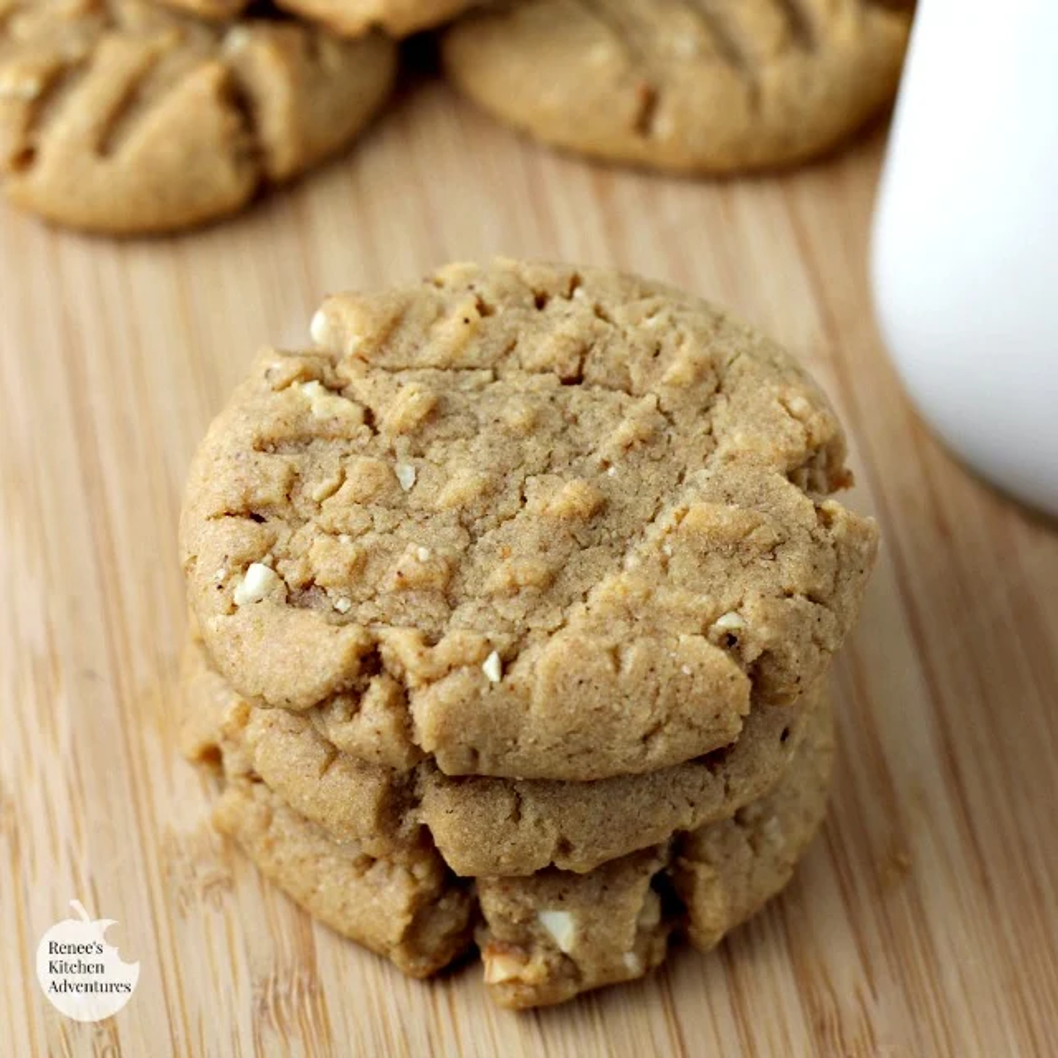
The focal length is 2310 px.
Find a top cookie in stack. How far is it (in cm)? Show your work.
Position in the image: (524, 526)
Endpoints: (187, 516), (872, 531)
Apparent size = √((872 − 187)² + (531 − 516)²) = 685 px
Physical size ≈ 6.7 cm
Distance = focal length × physical size ÷ apparent size = 2310 × 6.7 ÷ 685 = 22.6 cm
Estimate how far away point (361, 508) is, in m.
0.226
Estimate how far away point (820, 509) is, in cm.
22.9
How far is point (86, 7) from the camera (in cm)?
29.1
